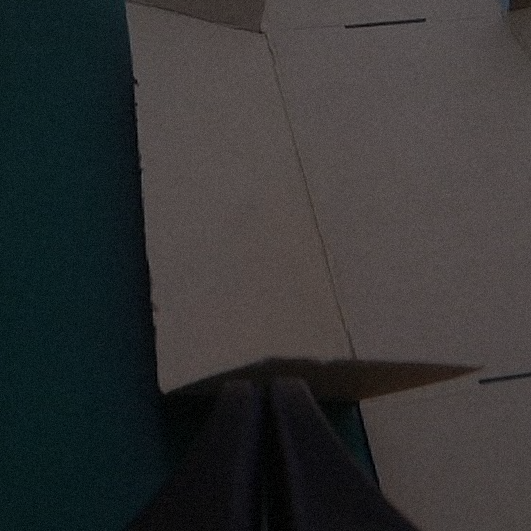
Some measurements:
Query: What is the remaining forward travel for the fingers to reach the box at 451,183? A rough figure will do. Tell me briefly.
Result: 29 centimetres.
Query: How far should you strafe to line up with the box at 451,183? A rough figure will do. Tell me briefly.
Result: 11 centimetres to the right or so.
